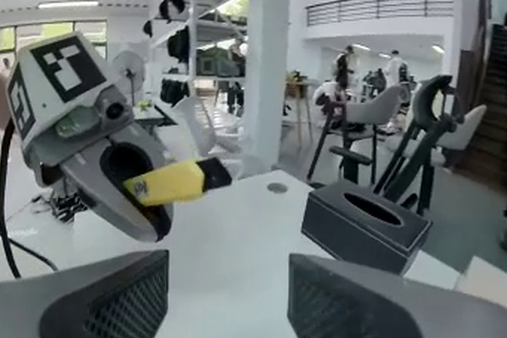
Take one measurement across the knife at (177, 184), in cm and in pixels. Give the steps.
Actual span ≈ 2.7 cm
Endpoints: (173, 162), (182, 202)
Span in the image = √((182 - 173)² + (202 - 162)²) = 41 px
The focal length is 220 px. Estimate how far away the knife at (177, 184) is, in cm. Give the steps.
Distance = focal length · actual span / span in the image = 220 · 2.7 / 41 = 14.5 cm
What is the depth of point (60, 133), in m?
0.147
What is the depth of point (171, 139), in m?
2.882
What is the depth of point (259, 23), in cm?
149.7
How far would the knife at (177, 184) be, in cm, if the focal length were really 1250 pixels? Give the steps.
Distance = focal length · actual span / span in the image = 1250 · 2.7 / 41 = 82.3 cm
